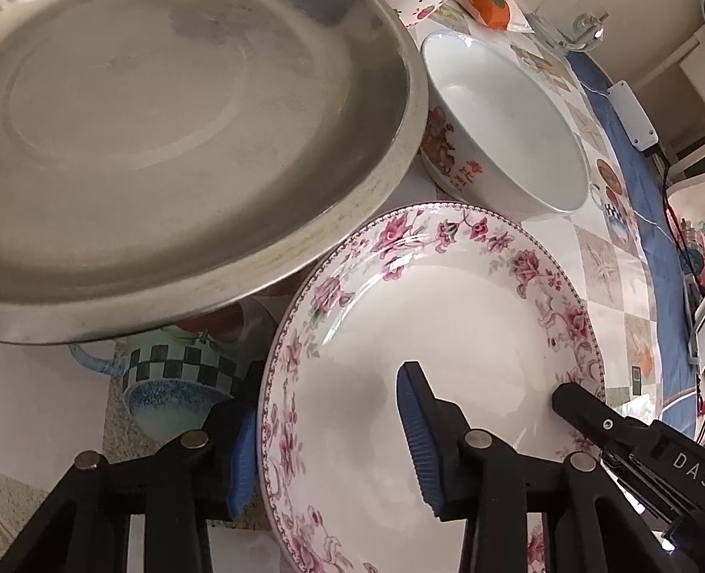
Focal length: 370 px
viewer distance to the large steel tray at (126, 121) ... 4 in.
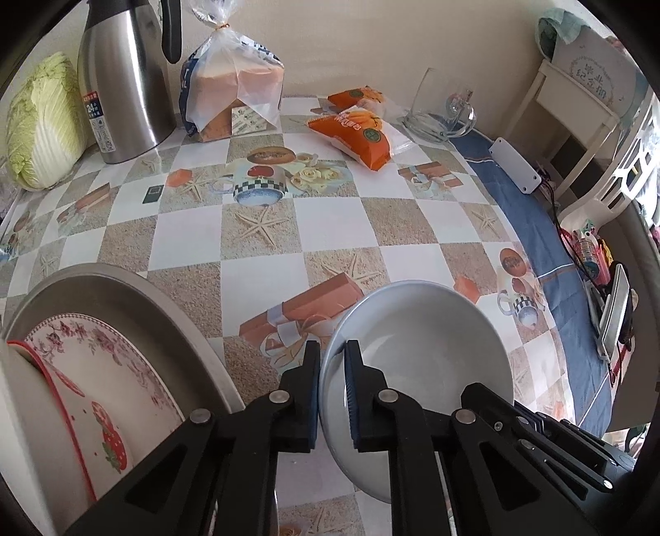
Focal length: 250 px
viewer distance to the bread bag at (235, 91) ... 8 in.
